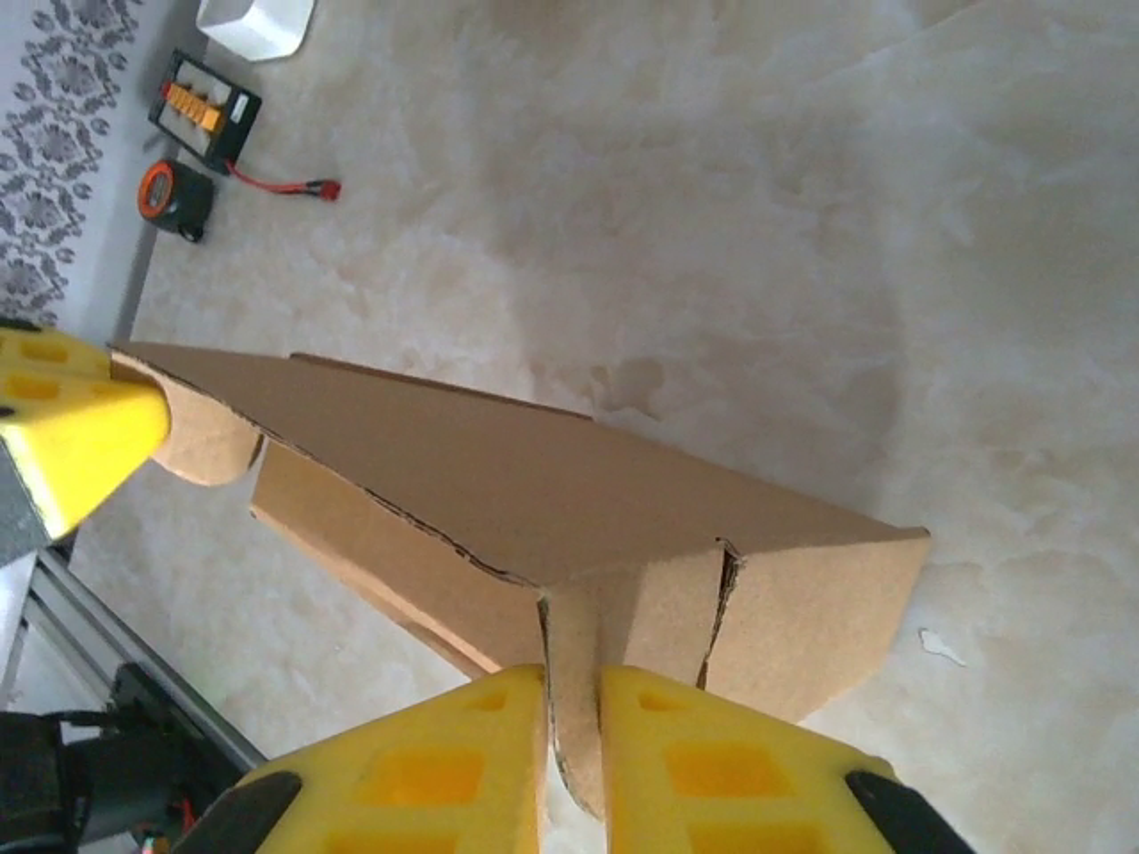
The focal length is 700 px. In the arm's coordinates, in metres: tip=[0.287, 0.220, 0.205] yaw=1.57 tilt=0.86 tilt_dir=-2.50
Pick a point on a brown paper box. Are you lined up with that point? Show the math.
Brown paper box: pixel (766, 570)
Where the gripper would land if it went straight down: (715, 663)
Offset right in the picture: about 0.009 m
Offset up in the picture: about 0.017 m
Picture right, in the arm's axes = (cos(yaw), sin(yaw)) = (cos(1.57), sin(1.57)) = (0.001, 1.000)
Picture up, in the arm's axes = (-sin(yaw), cos(yaw)) = (-1.000, 0.001)
Move = offset right * picture right + offset up * picture up = 0.009 * (0.001, 1.000) + 0.017 * (-1.000, 0.001) = (-0.017, 0.009) m
Target = tip + move = (0.287, 0.220) + (-0.017, 0.009) = (0.270, 0.229) m
Distance to move = sqrt((-0.017)^2 + 0.009^2) = 0.019 m
Lined up (within 0.02 m)? 0.019 < 0.02, so yes
